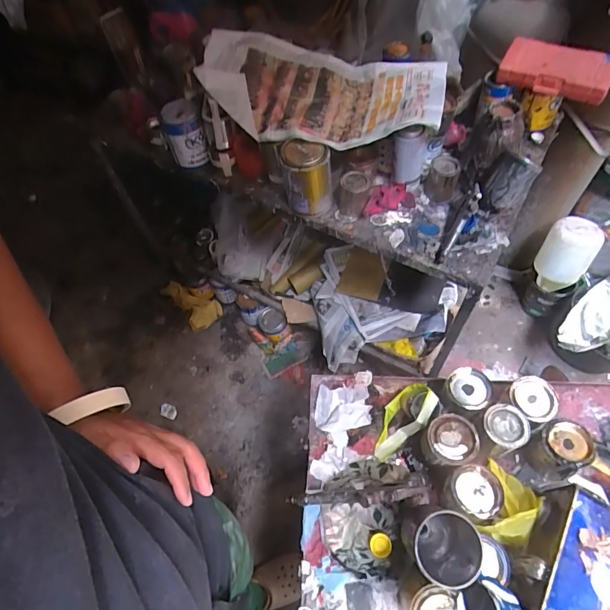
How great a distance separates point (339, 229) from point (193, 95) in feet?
1.595

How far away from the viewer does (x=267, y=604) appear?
1094 mm

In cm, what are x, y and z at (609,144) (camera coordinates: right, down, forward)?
(89.8, -47.5, 122.2)

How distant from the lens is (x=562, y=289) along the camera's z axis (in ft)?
4.861

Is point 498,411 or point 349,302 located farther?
point 349,302

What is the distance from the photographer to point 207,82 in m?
0.933

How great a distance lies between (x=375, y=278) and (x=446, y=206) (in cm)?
43.6

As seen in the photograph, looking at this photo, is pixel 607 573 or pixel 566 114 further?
pixel 566 114

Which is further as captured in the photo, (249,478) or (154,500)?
(249,478)

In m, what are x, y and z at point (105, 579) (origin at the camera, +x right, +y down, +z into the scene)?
(-0.129, 0.176, 0.266)

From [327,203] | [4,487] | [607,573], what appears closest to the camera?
[4,487]

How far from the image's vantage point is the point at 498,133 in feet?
2.773

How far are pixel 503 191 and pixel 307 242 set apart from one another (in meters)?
0.801

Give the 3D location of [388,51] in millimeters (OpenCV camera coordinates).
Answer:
(202, -615, 1006)

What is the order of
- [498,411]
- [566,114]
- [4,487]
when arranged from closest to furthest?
[4,487] < [498,411] < [566,114]

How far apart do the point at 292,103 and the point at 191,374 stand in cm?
103.7

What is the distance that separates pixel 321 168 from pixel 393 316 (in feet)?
2.035

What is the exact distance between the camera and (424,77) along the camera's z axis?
37.55 inches

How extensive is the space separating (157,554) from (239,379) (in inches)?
48.48

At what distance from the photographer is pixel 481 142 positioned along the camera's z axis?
2.853 feet

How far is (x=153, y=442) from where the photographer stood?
1.288ft

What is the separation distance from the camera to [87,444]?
32.9cm

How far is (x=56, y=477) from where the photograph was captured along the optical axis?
9.23 inches
